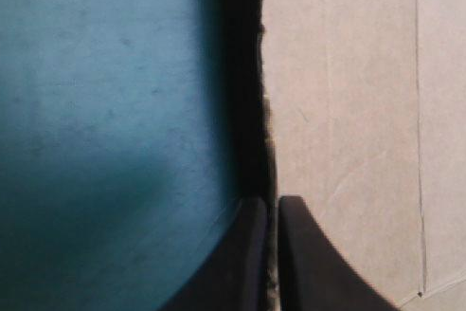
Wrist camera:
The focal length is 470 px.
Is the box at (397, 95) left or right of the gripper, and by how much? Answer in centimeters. That's 6.0 cm to the right.
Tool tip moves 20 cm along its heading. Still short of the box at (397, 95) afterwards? Nope.
